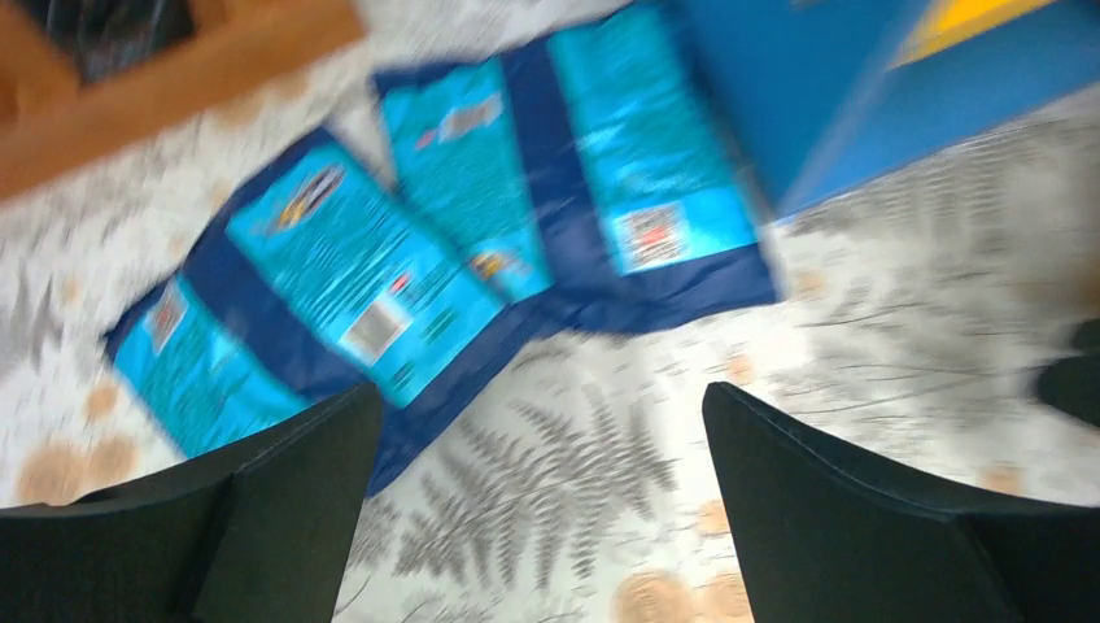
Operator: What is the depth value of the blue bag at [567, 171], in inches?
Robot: 11.3 in from the camera.
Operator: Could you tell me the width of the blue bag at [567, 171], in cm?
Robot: I'd estimate 15.7 cm.
